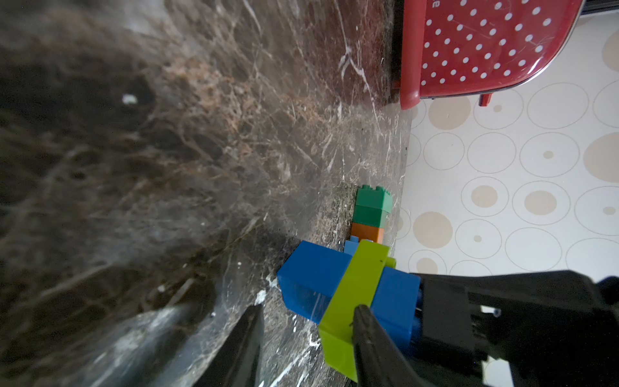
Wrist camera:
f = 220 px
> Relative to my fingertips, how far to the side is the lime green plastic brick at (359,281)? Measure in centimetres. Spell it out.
Right: three centimetres
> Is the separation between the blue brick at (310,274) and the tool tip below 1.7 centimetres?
No
